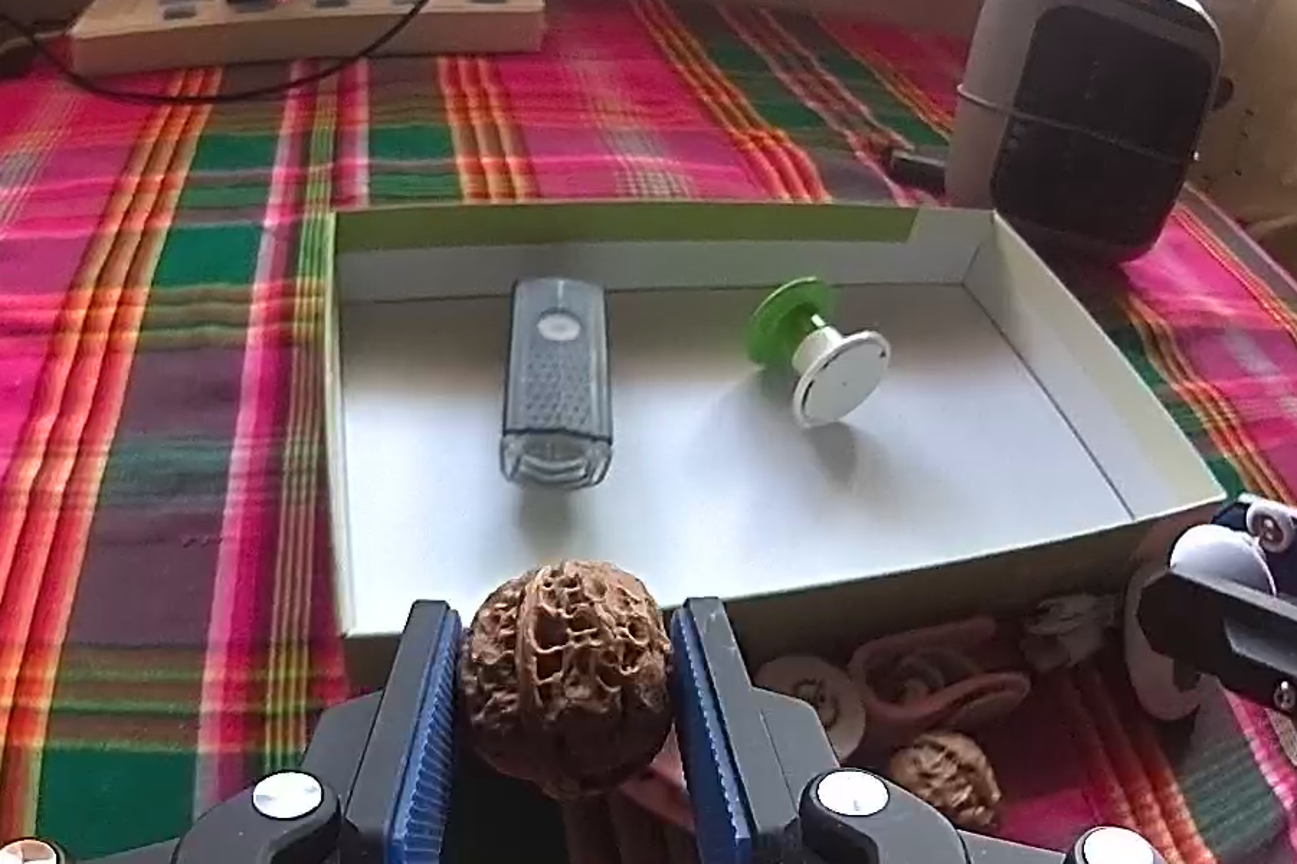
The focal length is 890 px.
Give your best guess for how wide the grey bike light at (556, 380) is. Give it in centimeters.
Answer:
Best guess: 2.7 cm.
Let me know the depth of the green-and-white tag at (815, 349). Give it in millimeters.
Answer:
About 244 mm from the camera.
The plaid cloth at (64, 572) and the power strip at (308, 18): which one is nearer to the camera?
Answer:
Pretty sure it's the plaid cloth.
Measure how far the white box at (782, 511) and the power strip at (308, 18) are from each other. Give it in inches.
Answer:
About 13.3 in apart.
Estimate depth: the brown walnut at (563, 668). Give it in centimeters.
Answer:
Roughly 10.0 cm.
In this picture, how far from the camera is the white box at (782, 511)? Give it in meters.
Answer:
It's about 0.228 m away.
